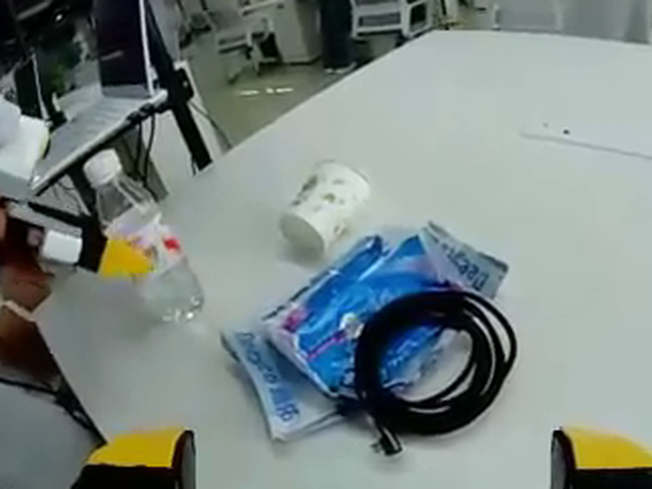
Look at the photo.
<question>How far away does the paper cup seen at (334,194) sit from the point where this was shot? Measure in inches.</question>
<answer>About 16.1 inches</answer>
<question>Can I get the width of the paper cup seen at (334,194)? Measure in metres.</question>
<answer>About 0.058 metres</answer>
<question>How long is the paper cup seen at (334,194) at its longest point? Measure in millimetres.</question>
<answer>About 97 millimetres</answer>
